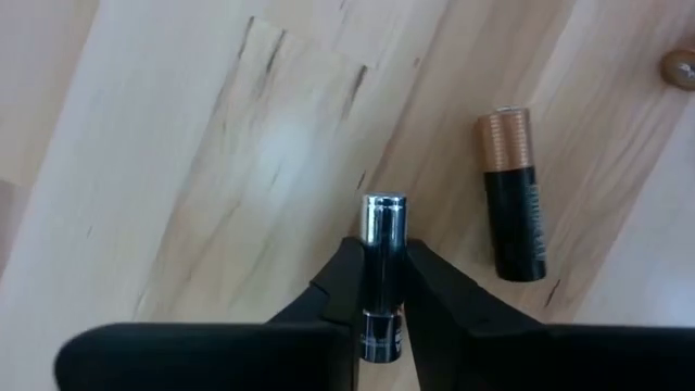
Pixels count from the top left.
depth of the silvery battery at pixel (382, 222) - 9.1 centimeters
the black-and-copper battery at pixel (510, 196) camera depth - 8.9 centimeters
further back: the spot at (479, 343) or the spot at (150, 148) - the spot at (150, 148)
